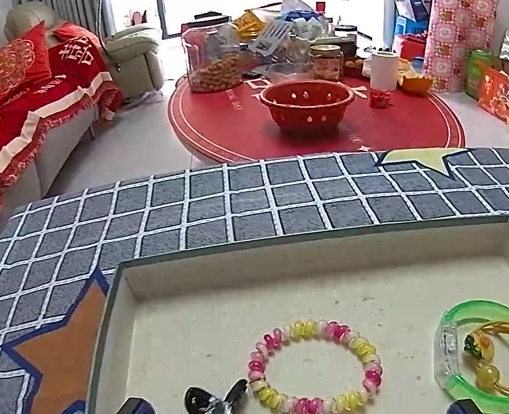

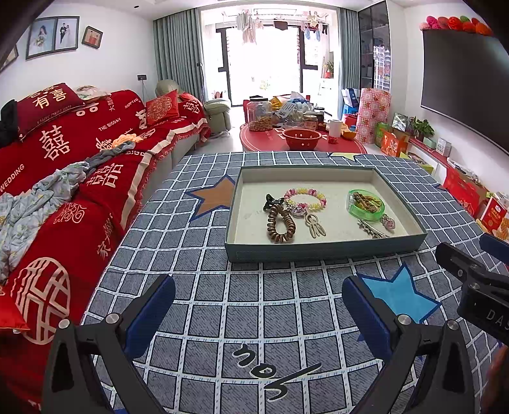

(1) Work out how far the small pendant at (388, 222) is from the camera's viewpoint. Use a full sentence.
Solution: The small pendant at (388, 222) lies at roughly 268mm from the camera.
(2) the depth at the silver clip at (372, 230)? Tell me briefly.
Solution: The depth of the silver clip at (372, 230) is 261mm.
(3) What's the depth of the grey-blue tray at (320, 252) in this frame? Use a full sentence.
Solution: Along the camera's viewing axis, the grey-blue tray at (320, 252) is 225mm out.
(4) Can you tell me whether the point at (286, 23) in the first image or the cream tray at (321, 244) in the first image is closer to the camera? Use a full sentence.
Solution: Comparing the point at (286, 23) in the first image and the cream tray at (321, 244) in the first image, the smaller distance from the camera belongs to the cream tray at (321, 244) in the first image.
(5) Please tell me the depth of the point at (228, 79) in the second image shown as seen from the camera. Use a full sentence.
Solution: The depth at the point at (228, 79) in the second image shown is 4009mm.
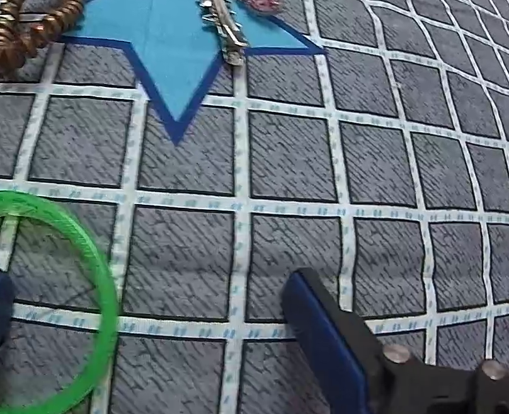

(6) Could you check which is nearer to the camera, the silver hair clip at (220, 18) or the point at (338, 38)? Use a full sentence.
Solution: When the silver hair clip at (220, 18) and the point at (338, 38) are compared by distance to the camera, the closer is the silver hair clip at (220, 18).
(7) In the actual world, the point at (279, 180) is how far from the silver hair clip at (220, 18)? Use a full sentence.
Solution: The vector from the point at (279, 180) to the silver hair clip at (220, 18) has a length of 77mm.
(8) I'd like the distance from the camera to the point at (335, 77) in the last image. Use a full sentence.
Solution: From where the picture was taken, the point at (335, 77) in the last image is about 168mm away.
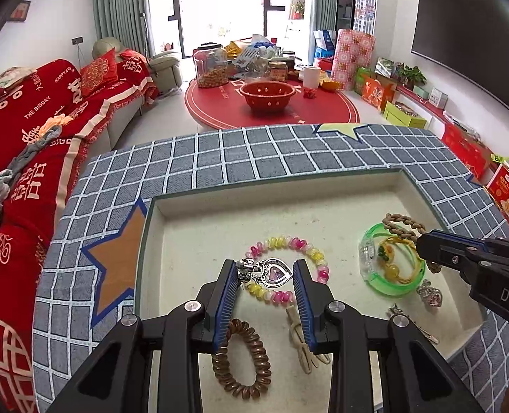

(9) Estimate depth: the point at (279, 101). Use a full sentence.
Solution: From the look of it, the point at (279, 101) is 597mm from the camera.
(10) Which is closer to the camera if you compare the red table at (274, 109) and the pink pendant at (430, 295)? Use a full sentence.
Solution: When the red table at (274, 109) and the pink pendant at (430, 295) are compared by distance to the camera, the closer is the pink pendant.
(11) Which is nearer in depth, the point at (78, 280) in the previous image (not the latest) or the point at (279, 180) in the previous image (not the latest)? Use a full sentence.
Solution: Of the point at (78, 280) in the previous image (not the latest) and the point at (279, 180) in the previous image (not the latest), the lower depth value goes to the point at (78, 280) in the previous image (not the latest).
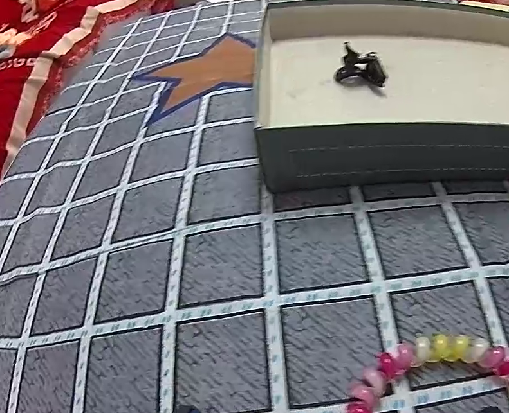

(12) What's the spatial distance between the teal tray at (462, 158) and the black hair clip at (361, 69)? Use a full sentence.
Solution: Measured in 3D, the distance from the teal tray at (462, 158) to the black hair clip at (361, 69) is 106mm.
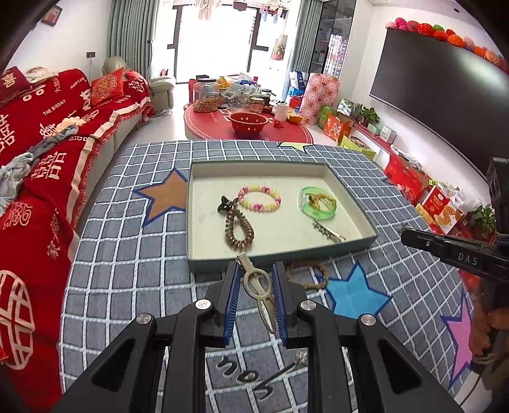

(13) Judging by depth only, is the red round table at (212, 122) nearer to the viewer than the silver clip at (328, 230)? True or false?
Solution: False.
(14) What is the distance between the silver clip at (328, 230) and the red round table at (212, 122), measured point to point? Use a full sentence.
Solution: The silver clip at (328, 230) and the red round table at (212, 122) are 858mm apart.
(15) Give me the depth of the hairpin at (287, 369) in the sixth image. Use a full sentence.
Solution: The hairpin at (287, 369) in the sixth image sits 162mm from the camera.
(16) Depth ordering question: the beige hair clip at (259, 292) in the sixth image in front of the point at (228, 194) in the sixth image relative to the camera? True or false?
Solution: True.
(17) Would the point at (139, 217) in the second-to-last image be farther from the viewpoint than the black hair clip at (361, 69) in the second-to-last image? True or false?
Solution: False.
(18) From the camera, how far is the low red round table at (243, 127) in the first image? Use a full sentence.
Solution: The low red round table at (243, 127) in the first image has a depth from the camera of 797mm.
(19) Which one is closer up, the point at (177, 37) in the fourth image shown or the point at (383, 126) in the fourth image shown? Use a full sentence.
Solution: Comparing the point at (177, 37) in the fourth image shown with the point at (383, 126) in the fourth image shown, the nearer to the camera is the point at (383, 126) in the fourth image shown.
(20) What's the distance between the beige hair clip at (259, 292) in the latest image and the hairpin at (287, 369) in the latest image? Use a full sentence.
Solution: The real-world distance between the beige hair clip at (259, 292) in the latest image and the hairpin at (287, 369) in the latest image is approximately 123mm.
